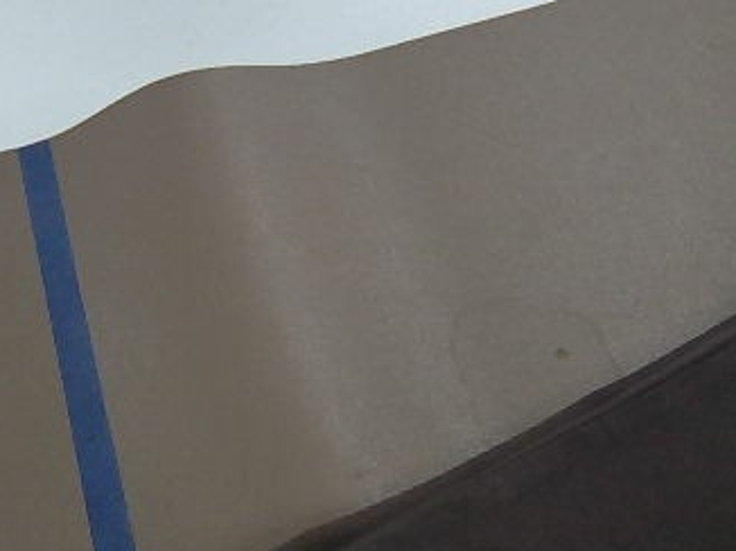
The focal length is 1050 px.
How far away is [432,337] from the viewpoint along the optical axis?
27.7 centimetres

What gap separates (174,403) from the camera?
267 millimetres

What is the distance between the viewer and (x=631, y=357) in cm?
27.2

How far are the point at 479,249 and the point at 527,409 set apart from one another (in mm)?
50

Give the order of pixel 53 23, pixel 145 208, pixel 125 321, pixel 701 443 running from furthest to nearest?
pixel 53 23 → pixel 145 208 → pixel 125 321 → pixel 701 443

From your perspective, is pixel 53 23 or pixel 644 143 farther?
pixel 53 23

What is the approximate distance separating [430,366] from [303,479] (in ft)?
0.147

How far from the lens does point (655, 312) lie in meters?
0.280

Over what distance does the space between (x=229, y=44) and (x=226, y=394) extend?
10.06 inches

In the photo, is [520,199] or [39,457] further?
[520,199]

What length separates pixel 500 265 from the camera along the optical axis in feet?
0.949

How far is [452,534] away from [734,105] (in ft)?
0.514

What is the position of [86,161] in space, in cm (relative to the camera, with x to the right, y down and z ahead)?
(-8.4, -3.4, 31.3)

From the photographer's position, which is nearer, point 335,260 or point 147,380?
point 147,380

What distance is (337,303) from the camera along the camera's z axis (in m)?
0.283

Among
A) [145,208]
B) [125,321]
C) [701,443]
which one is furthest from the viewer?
[145,208]

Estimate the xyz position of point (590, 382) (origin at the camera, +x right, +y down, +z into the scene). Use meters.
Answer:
(0.056, 0.027, 0.269)

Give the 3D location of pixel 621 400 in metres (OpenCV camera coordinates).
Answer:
(0.062, 0.031, 0.264)

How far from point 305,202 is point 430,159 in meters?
0.038

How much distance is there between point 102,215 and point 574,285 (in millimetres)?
134

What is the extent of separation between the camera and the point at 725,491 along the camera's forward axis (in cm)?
25.1

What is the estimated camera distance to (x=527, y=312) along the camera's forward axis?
28.1 centimetres

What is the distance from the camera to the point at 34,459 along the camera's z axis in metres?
0.259
